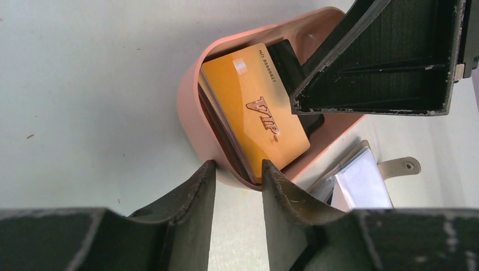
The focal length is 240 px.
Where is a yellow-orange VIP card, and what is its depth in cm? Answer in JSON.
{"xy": [242, 75], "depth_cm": 16.1}
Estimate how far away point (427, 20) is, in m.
0.12
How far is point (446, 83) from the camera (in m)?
0.12
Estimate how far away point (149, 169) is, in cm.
15.4
